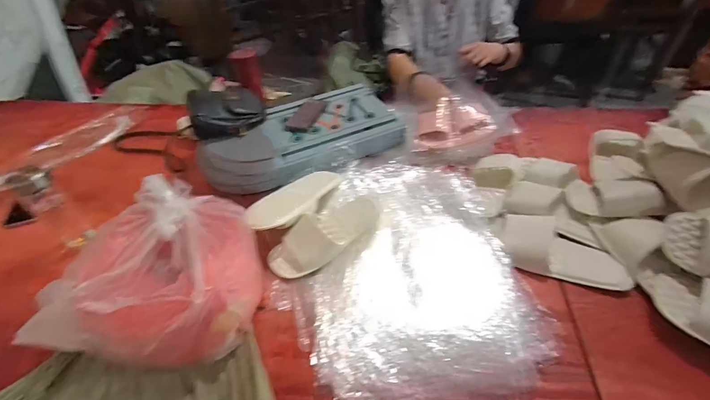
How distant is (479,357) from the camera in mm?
510

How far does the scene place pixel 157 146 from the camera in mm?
1050

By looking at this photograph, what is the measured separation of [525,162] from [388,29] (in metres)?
0.622

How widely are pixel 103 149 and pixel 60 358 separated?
0.654m

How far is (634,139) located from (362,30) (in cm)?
181.0

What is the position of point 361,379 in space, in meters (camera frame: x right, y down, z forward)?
(0.010, 0.263, 0.503)

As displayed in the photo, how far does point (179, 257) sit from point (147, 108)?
0.758m

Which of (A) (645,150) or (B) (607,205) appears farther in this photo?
(B) (607,205)

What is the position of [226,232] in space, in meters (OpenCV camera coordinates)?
(-0.210, 0.054, 0.561)

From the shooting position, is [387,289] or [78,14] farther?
[78,14]

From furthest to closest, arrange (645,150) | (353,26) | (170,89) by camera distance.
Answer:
(353,26) → (170,89) → (645,150)

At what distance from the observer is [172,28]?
2192 mm

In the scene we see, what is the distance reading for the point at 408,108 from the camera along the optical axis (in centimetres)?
103.4

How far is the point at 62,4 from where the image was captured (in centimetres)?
177.9

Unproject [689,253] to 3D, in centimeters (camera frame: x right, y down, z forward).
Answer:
(52.9, 8.4, 54.3)

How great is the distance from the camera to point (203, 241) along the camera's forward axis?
0.547m

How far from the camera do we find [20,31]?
1657 mm

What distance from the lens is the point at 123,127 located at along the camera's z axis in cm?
103.6

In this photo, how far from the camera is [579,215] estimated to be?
2.186 ft

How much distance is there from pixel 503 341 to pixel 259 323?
0.401m

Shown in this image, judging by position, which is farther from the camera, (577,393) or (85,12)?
(85,12)

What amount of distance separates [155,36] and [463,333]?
242.5cm

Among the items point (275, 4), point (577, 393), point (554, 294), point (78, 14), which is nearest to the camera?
point (577, 393)
